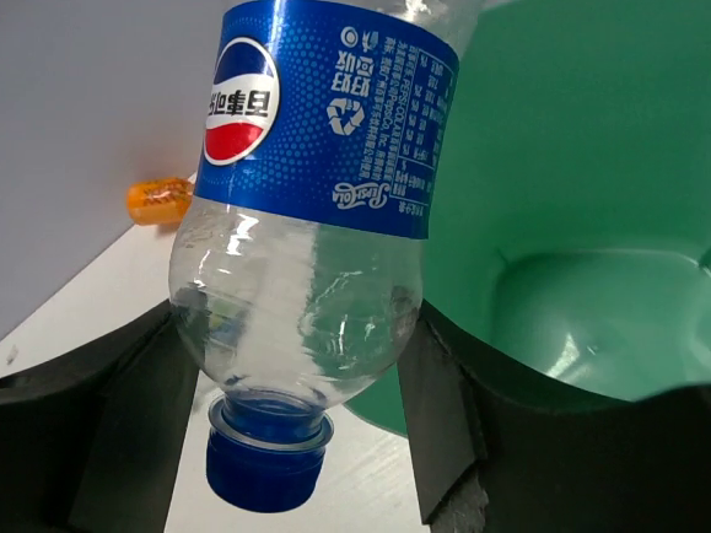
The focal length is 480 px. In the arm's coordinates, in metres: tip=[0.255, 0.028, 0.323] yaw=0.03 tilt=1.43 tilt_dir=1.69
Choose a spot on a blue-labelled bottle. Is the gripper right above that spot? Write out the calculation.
Blue-labelled bottle: pixel (297, 257)
Going straight down, the gripper lands at: (300, 299)
Gap right in the image ≈ 0.026 m
Gap up in the image ≈ -0.011 m (as if seen from straight overhead; perspective puts the point's pixel above the landing spot)
Image right, in the arm's axes = (cos(yaw), sin(yaw)) = (cos(0.03), sin(0.03)) = (1.000, 0.030)
Image up, in the arm's axes = (-sin(yaw), cos(yaw)) = (-0.030, 1.000)
Move = gap right * image right + gap up * image up = 0.026 * (1.000, 0.030) + (-0.011) * (-0.030, 1.000) = (0.026, -0.010) m
Goal = tip + move = (0.255, 0.028) + (0.026, -0.010) = (0.281, 0.018) m
Length of the move = sqrt(0.026^2 + (-0.010)^2) = 0.028 m
Lined up (within 0.02 m)? 0.028 >= 0.02, so no
